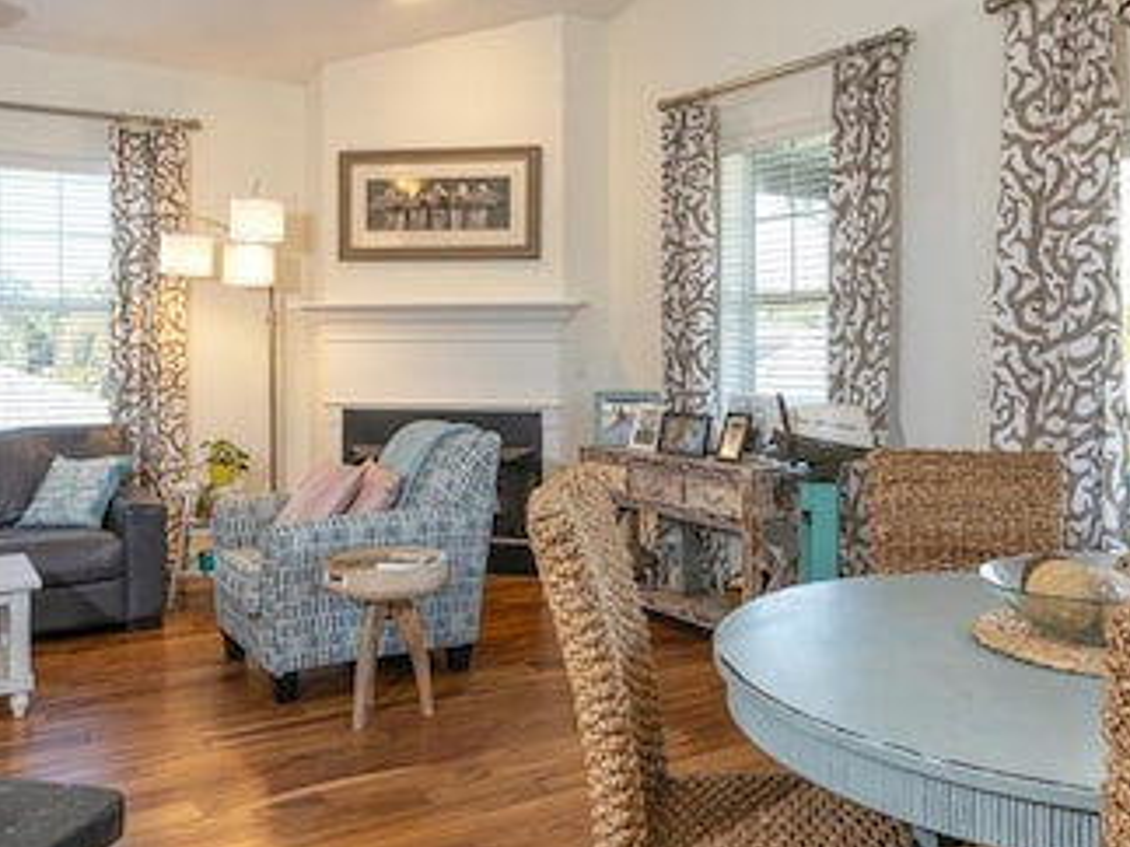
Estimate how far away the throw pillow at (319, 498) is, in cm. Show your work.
Opposite edges: (275, 521), (361, 467)
Real size: about 38.6 cm
Size in pixels = sqrt((361 - 275)^2 + (521 - 467)^2) = 102 px
Focal length: about 1070 px
Depth = focal length * real size / size in pixels = 1070 * 38.6 / 102 = 404.9 cm
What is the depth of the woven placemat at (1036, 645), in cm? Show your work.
Opposite edges: (975, 620), (1103, 673)
Real size: about 20.2 cm
Size in pixels = sqrt((1103 - 975)^2 + (673 - 620)^2) = 139 px
Depth = focal length * real size / size in pixels = 1070 * 20.2 / 139 = 155.5 cm
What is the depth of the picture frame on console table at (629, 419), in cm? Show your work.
Opposite edges: (594, 405), (665, 405)
Real size: about 33.9 cm
Size in pixels = 665 - 594 = 71 px
Depth = focal length * real size / size in pixels = 1070 * 33.9 / 71 = 510.9 cm
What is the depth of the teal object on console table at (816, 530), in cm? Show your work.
Opposite edges: (819, 480), (819, 580)
Real size: about 36.8 cm
Size in pixels = 580 - 480 = 100 px
Depth = focal length * real size / size in pixels = 1070 * 36.8 / 100 = 393.8 cm
